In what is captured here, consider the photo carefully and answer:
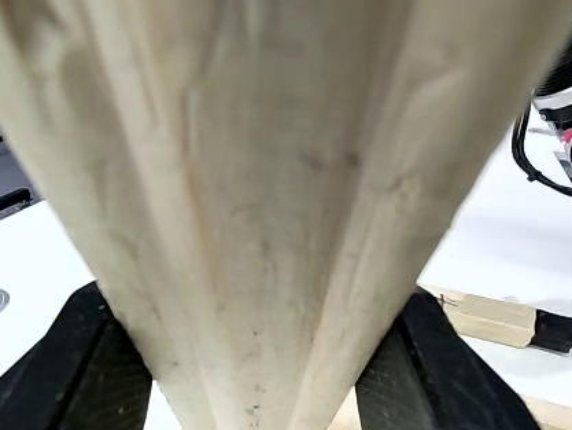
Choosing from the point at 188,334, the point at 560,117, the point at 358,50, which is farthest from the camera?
the point at 560,117

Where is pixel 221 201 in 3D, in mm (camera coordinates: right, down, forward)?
(-7, -1, 46)

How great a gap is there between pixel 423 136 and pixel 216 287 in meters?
0.031

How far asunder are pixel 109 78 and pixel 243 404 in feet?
0.202

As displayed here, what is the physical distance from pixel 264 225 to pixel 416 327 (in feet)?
0.111

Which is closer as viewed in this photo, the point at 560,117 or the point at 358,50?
the point at 358,50

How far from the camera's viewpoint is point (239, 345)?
62 mm

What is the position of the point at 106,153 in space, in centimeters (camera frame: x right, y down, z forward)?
(-1.9, -0.6, 4.2)

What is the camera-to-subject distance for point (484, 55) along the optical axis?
0.039 meters

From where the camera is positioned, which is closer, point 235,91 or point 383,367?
point 235,91

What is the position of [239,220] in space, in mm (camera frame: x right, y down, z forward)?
(-5, 1, 48)

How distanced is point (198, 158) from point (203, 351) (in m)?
0.035

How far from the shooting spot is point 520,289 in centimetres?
39.9

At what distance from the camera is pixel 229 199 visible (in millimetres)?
46

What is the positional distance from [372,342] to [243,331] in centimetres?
2.2

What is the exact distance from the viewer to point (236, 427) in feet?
0.274

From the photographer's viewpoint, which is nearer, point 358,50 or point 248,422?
point 358,50

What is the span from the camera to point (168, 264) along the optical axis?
0.172 feet

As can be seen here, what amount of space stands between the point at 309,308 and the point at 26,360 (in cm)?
4.1

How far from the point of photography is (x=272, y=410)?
3.05 inches

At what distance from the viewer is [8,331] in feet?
1.108

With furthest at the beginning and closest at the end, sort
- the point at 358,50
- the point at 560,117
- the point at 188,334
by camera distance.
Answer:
the point at 560,117 → the point at 188,334 → the point at 358,50

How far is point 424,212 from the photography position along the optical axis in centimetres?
5.0
